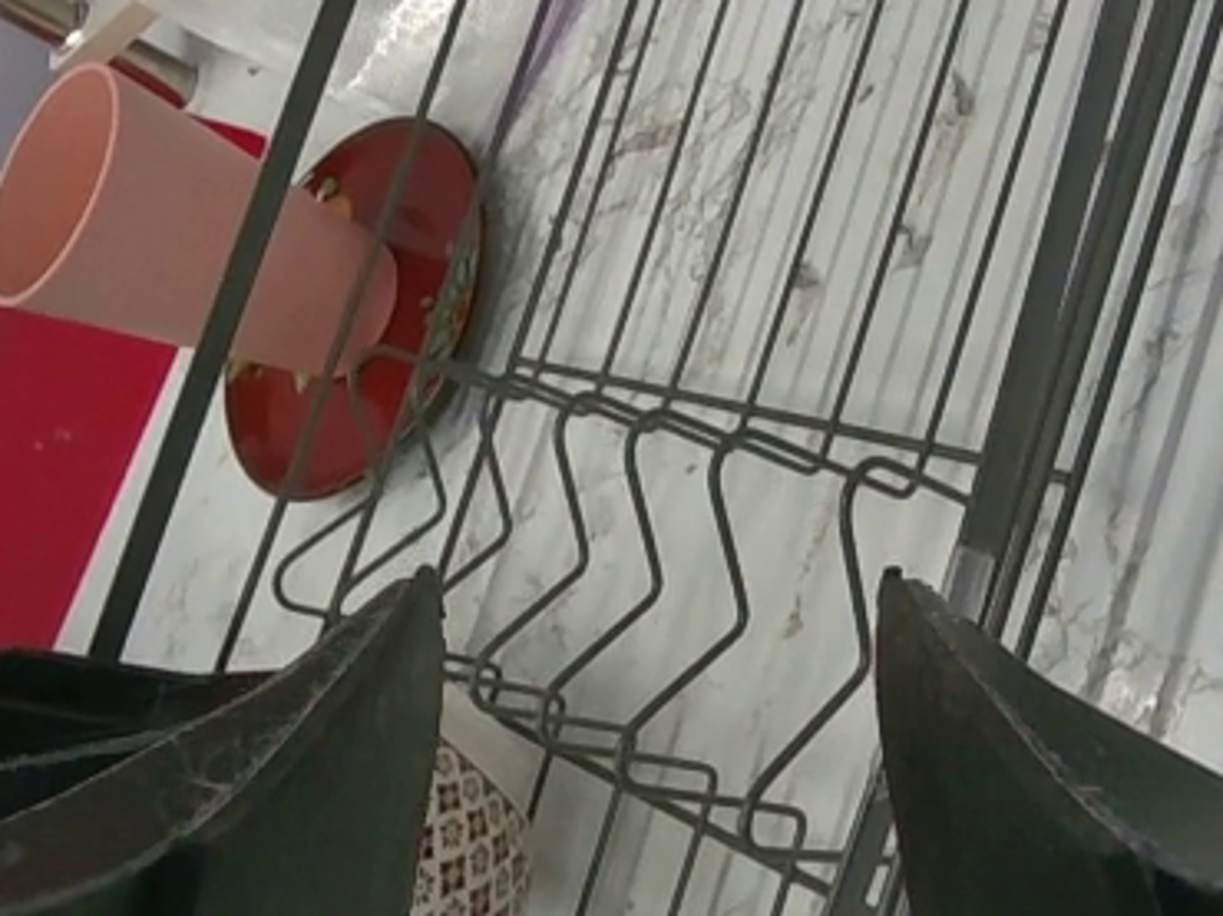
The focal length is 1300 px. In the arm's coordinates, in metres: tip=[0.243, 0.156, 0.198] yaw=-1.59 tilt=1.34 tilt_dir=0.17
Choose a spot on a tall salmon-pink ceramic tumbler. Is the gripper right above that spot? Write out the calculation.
Tall salmon-pink ceramic tumbler: pixel (120, 196)
Going straight down, the gripper lands at: (1189, 781)
Gap right in the picture ≈ -0.260 m
Gap up in the picture ≈ 0.189 m
Picture right, in the arm's axes = (cos(yaw), sin(yaw)) = (cos(-1.59), sin(-1.59)) = (-0.019, -1.000)
Picture up, in the arm's axes = (-sin(yaw), cos(yaw)) = (1.000, -0.019)
Move = gap right × picture right + gap up × picture up = -0.260 × (-0.019, -1.000) + 0.189 × (1.000, -0.019) = (0.194, 0.256) m
New position = tip + move = (0.243, 0.156) + (0.194, 0.256) = (0.437, 0.412) m
Distance to move = √(0.194² + 0.256²) = 0.321 m
Lined up (within 0.02 m)? 0.321 ≥ 0.02, so no
